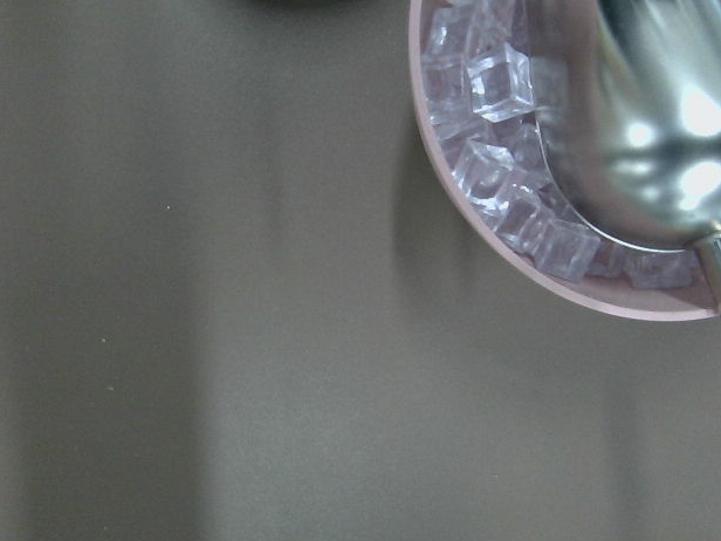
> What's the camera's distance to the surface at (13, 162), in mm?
Depth: 268mm.
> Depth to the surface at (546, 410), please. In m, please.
0.302m.
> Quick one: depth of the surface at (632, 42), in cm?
19.6cm.
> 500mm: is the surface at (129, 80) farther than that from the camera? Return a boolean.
false
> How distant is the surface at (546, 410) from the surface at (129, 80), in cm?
Roughly 28.0cm.
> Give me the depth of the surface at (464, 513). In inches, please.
Close to 11.9in.
